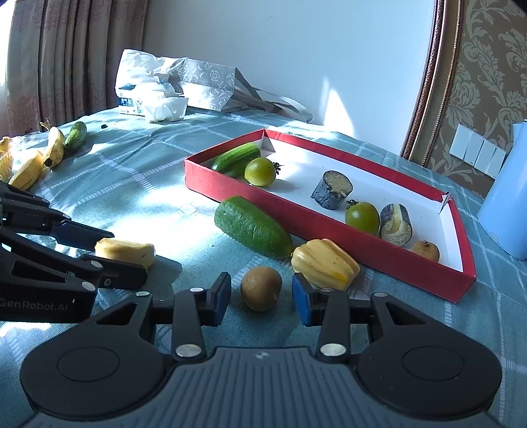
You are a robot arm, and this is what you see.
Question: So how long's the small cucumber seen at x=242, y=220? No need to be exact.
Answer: approx. 70 mm

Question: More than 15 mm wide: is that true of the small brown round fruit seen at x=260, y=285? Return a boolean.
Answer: true

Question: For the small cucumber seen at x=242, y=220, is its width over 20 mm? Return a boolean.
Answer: true

